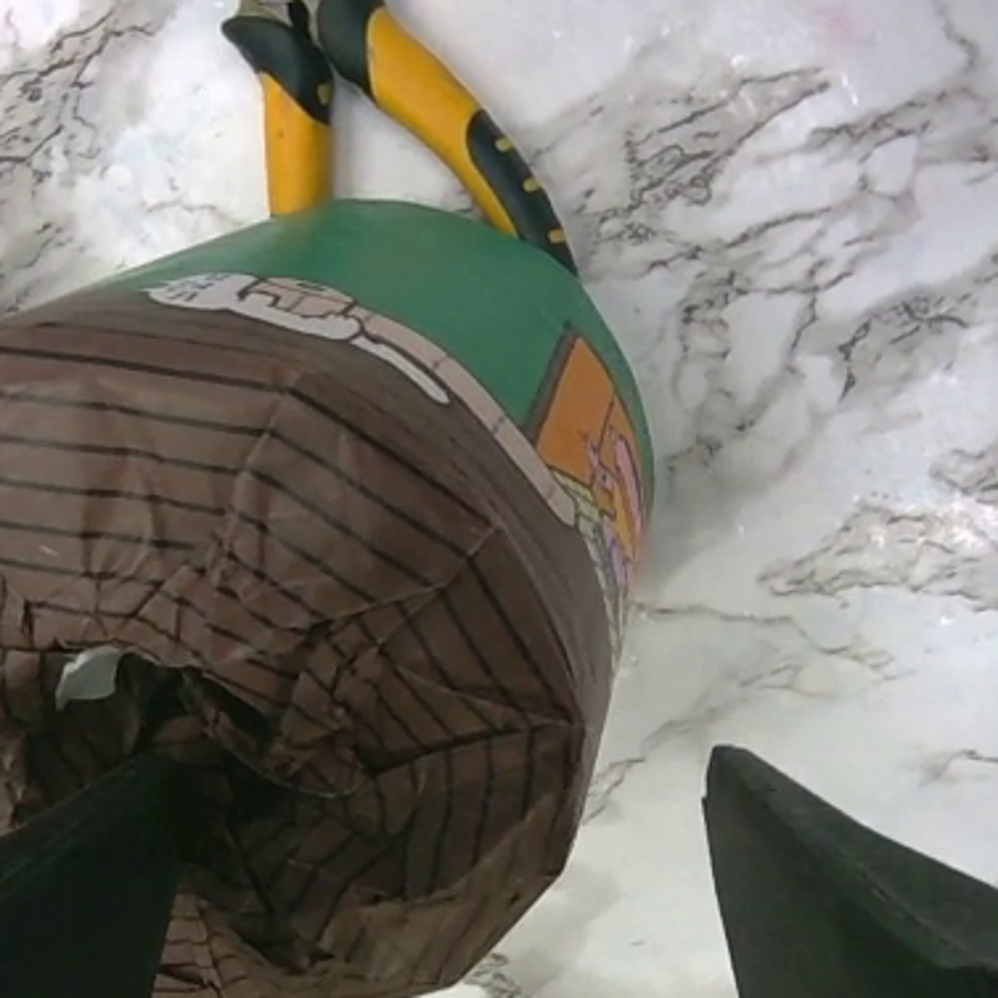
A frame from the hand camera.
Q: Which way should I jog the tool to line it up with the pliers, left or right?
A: left
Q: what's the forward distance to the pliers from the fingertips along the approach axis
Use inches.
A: 5.5
